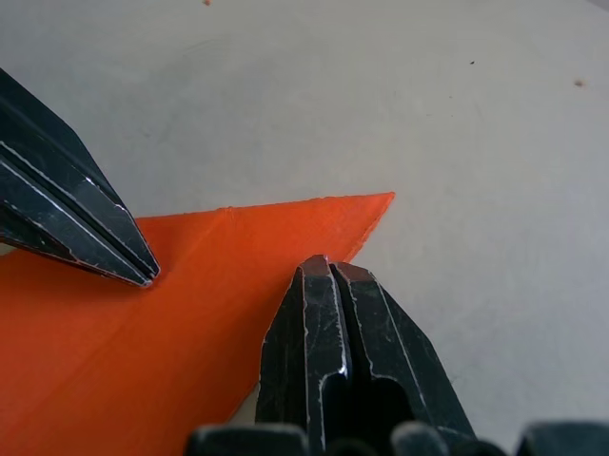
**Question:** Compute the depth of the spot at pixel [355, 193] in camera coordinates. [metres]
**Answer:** 0.128 m

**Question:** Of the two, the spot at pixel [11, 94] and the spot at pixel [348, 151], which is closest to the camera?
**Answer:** the spot at pixel [11, 94]

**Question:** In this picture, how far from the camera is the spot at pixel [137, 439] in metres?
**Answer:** 0.085 m

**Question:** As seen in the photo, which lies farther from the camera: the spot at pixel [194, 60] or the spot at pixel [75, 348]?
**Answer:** the spot at pixel [194, 60]

